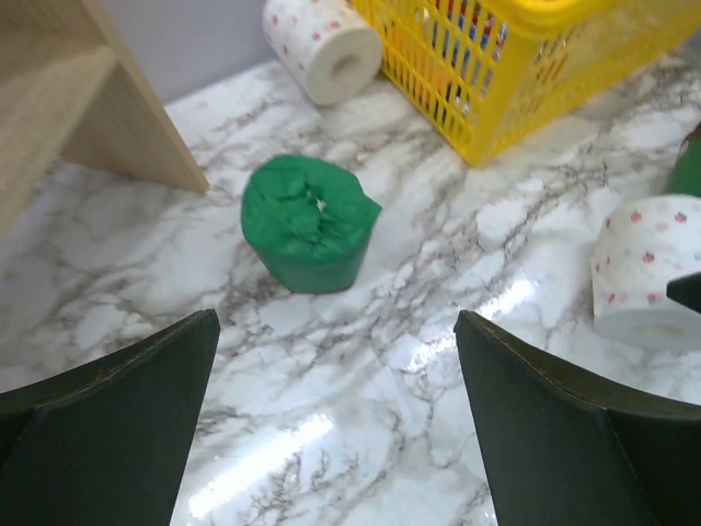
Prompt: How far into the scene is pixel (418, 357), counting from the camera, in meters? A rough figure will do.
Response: 0.44 m

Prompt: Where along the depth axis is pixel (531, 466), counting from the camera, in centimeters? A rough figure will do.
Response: 9 cm

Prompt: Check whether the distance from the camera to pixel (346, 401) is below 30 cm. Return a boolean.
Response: false

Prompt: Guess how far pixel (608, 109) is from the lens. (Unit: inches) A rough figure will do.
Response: 22 in

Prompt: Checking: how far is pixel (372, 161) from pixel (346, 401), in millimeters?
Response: 288 mm

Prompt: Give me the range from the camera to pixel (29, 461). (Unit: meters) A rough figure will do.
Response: 0.06 m

